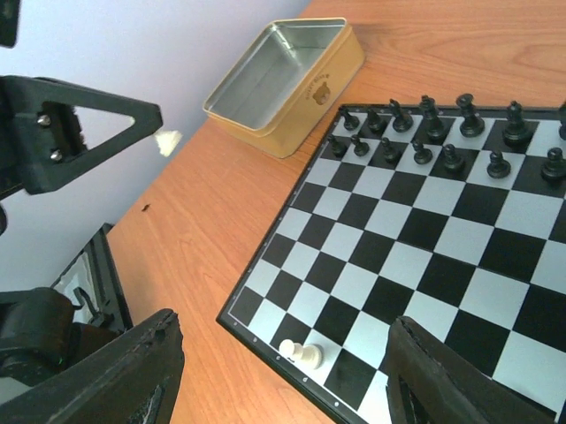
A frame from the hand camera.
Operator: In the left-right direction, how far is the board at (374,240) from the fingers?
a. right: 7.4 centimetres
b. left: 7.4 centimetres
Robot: a
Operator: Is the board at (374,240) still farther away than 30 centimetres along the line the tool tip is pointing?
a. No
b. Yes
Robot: a
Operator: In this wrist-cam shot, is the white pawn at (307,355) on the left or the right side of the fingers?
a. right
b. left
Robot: a
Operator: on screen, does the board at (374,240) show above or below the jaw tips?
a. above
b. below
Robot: a
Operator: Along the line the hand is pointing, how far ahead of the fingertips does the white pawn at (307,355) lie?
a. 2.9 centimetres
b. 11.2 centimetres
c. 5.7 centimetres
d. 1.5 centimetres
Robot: b
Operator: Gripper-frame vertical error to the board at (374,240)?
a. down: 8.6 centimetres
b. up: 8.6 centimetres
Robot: a
